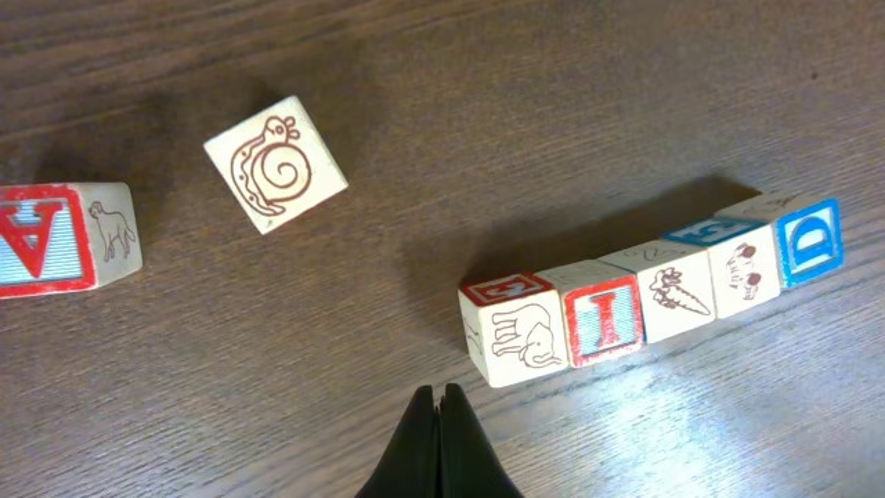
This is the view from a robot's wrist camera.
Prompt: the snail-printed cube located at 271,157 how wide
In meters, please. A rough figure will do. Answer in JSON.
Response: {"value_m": 0.03}

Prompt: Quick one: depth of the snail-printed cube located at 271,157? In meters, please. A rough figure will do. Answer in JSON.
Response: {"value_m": 0.13}

